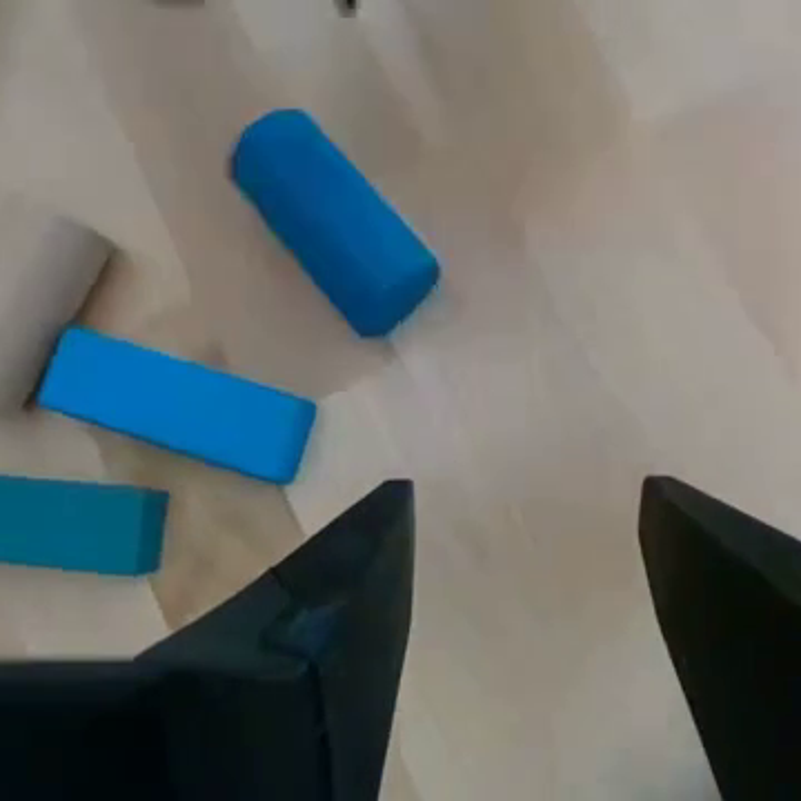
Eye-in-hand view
In the camera's frame, what displacement brings the blue bar at [176, 406] to where the blue cylinder at [334, 223] is? Give left/right, up/down and forward/back. Give it in inches. Count left and up and forward as positive. [-1.8, 1.9, -0.4]
To bring the plain wood cylinder at [7, 312] to the blue cylinder at [334, 223], is the motion to the right or to the left in the image? right
Is the blue cylinder at [334, 223] narrow enough to be grasped by fingers that can open only to 2 inches? yes
